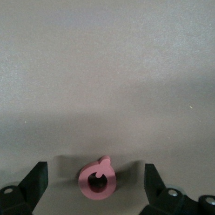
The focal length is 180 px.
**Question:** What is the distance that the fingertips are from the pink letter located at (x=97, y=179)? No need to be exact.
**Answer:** About 5 millimeters straight-line.

